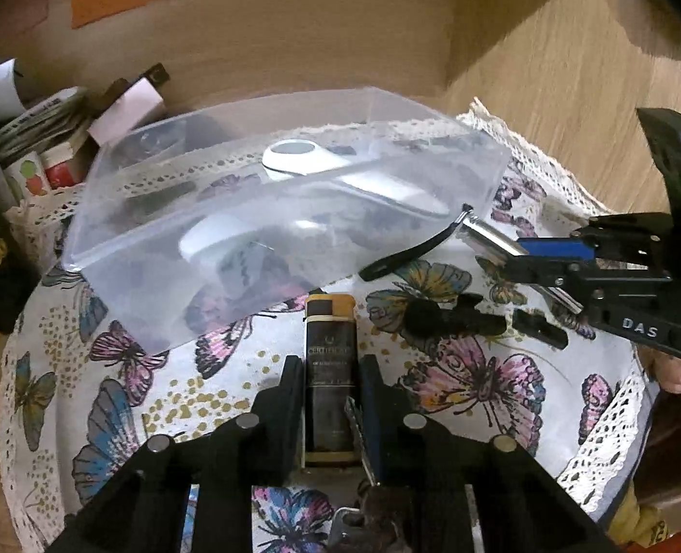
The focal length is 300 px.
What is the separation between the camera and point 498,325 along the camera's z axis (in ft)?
0.511

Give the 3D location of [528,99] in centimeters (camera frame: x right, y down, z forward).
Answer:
(26.0, -24.8, 29.6)

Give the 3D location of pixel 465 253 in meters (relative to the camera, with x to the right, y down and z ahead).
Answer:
(0.090, -0.017, 0.202)

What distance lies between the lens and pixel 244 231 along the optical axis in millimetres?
112

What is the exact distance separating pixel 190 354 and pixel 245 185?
6.36 inches

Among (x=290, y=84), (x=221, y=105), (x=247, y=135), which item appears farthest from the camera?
(x=290, y=84)

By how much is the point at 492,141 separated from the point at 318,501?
23.8 cm

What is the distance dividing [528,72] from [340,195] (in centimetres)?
38.6

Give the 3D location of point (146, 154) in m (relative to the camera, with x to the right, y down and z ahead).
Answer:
(-0.159, -0.103, 0.192)

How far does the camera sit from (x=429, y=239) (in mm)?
190

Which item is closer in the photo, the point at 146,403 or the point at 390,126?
the point at 146,403

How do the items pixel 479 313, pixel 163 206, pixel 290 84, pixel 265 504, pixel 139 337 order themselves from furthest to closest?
pixel 290 84
pixel 163 206
pixel 479 313
pixel 139 337
pixel 265 504

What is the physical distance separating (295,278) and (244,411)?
2.81 inches

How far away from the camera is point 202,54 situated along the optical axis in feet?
0.768

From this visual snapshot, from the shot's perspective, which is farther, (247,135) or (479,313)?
(247,135)

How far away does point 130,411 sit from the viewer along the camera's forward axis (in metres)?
0.105

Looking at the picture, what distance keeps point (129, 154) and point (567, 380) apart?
35.1cm

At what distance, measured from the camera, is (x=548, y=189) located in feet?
1.031

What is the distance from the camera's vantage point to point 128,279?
9.3 centimetres

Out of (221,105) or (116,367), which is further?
(221,105)

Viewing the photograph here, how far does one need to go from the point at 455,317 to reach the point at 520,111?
35.7 cm

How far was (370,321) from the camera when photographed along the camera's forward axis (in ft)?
0.513

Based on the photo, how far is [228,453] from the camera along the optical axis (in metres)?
0.061
